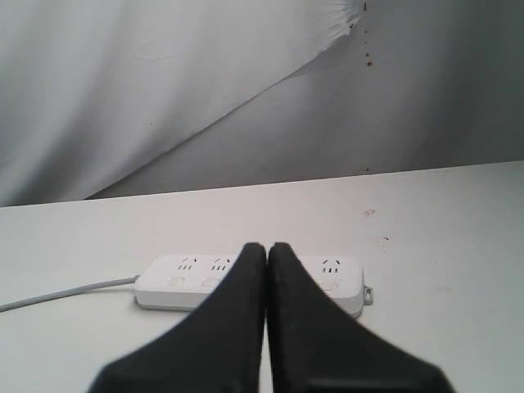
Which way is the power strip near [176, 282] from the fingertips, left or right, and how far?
Left 91 mm.
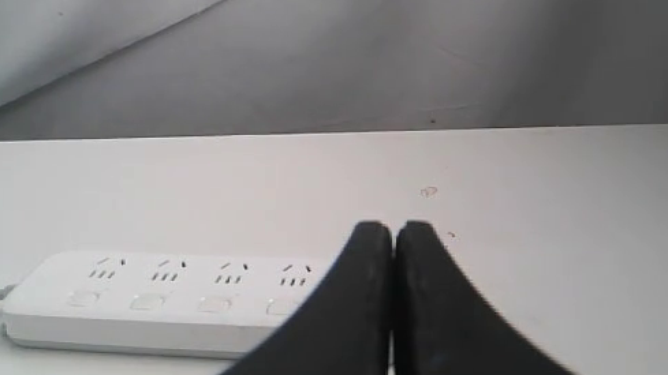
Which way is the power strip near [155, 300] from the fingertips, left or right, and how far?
Left 138 mm.
